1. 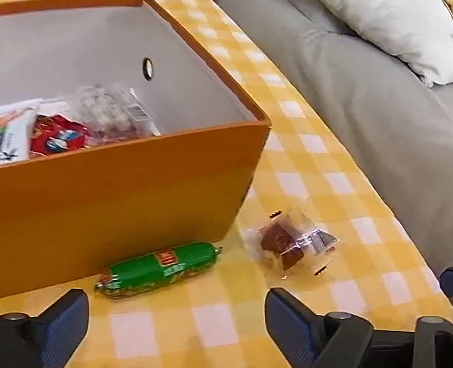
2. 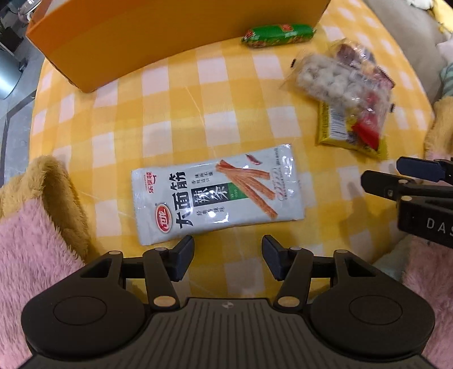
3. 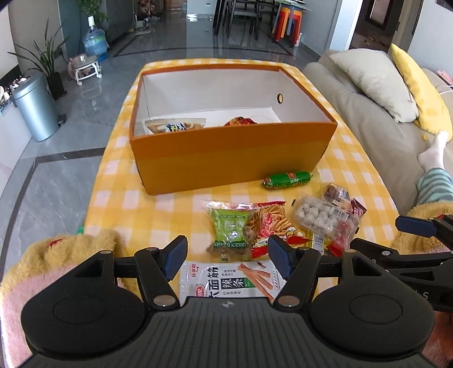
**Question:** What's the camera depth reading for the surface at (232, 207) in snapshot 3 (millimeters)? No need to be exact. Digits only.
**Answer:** 270

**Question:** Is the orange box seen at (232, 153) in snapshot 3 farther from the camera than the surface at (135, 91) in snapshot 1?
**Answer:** no

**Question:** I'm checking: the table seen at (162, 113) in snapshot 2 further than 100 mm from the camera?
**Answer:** yes

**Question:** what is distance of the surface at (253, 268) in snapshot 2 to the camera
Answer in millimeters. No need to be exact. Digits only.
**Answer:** 167

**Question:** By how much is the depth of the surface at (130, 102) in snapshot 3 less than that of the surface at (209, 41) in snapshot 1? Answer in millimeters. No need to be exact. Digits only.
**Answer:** 120

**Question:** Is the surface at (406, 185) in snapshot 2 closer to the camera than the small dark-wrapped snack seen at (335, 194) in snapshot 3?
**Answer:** yes

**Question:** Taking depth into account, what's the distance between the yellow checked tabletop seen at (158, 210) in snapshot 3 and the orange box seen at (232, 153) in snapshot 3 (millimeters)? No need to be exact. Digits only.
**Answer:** 134

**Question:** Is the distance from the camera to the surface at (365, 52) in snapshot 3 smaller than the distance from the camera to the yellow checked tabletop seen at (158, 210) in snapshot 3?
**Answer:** no

